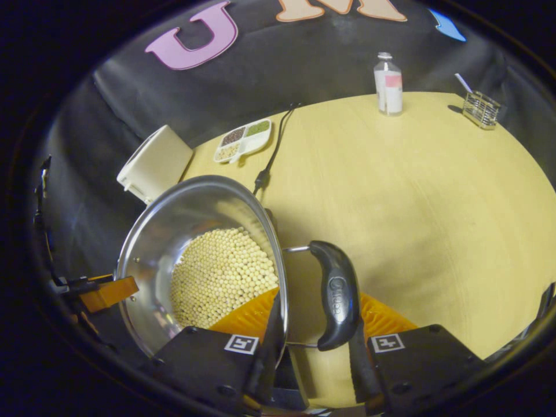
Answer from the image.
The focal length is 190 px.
Depth-wise, which is further back, the small bottle or the spot at pixel [394, 206]? Answer: The small bottle
At which pixel can you see the pot, and how far away, in inches? Answer: [171, 226], 9.1 in
Say the depth of the spot at pixel [171, 123]. (Unit: inches) Answer: 21.4 in
Kindly provide the distance between the spot at pixel [352, 324] and the spot at pixel [457, 231]. (Unit: inches) Answer: 7.8 in
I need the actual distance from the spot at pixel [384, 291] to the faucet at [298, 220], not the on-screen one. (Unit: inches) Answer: Not in frame
